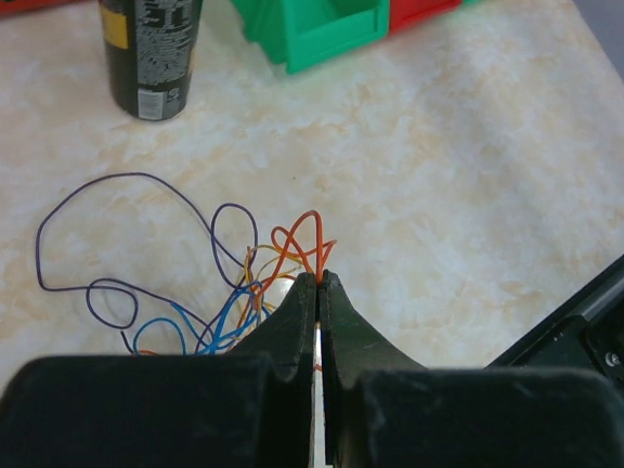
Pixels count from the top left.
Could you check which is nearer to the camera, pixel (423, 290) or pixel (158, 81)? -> Pixel (158, 81)
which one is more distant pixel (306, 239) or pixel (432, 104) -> Pixel (432, 104)
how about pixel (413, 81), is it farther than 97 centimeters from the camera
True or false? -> False
